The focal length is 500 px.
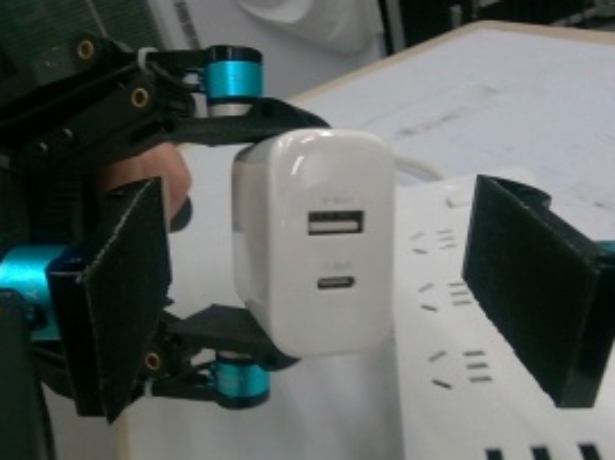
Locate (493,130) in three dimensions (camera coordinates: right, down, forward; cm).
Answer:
(15.0, -8.1, 41.0)

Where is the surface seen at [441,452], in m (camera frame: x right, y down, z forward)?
(0.045, 0.075, 0.168)

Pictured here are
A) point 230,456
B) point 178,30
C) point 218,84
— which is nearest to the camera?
point 218,84

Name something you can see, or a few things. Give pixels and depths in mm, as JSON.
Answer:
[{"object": "charger", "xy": [321, 239], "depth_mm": 101}]

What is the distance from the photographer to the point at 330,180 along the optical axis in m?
0.099

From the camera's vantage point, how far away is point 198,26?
165.3 centimetres

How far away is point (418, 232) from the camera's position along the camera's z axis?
272 millimetres

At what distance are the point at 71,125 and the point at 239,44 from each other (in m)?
1.709

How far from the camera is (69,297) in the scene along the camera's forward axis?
2.72 inches

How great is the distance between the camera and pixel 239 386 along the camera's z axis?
0.128 m

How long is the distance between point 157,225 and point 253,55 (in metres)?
0.051

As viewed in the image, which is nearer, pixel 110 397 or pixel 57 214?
pixel 110 397

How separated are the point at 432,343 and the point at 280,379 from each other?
8.3 cm

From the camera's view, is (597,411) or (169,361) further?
(597,411)

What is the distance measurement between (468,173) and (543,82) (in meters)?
0.165

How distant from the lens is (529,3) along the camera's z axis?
5.635 ft

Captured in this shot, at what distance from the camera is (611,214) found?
0.290 m

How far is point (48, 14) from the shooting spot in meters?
1.814
